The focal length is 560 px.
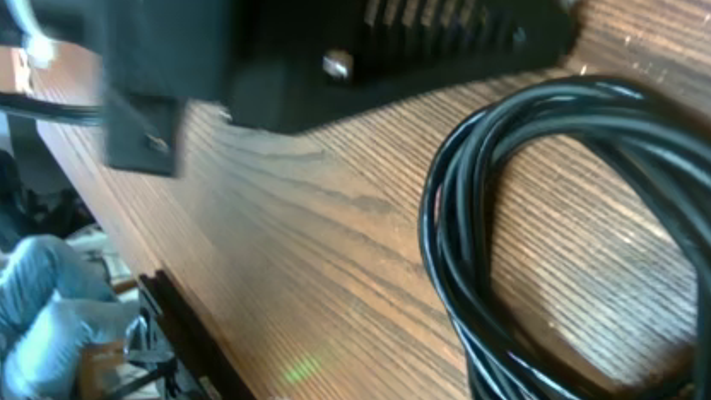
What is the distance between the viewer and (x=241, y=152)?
0.331 meters

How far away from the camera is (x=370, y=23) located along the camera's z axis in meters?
0.134

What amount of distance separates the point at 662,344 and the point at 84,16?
0.531 ft

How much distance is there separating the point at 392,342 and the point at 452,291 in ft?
0.236

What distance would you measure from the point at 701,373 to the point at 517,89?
0.315 ft

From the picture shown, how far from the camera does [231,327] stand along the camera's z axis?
15.74 inches

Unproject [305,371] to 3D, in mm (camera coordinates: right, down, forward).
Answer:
(-28, 100, 321)

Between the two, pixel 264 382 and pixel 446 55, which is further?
pixel 264 382

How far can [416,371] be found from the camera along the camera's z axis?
0.237m

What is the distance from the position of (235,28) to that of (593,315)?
0.417ft

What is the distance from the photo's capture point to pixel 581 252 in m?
0.161

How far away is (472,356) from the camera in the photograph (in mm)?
184

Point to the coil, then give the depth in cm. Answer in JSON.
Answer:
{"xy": [611, 257], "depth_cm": 15.3}

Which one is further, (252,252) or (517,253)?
(252,252)

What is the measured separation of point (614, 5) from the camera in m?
0.141

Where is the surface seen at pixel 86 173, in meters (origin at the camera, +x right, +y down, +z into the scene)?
(-0.286, -0.027, 0.641)

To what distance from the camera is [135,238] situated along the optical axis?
0.538m

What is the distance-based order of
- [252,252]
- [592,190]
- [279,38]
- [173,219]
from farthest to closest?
1. [173,219]
2. [252,252]
3. [592,190]
4. [279,38]
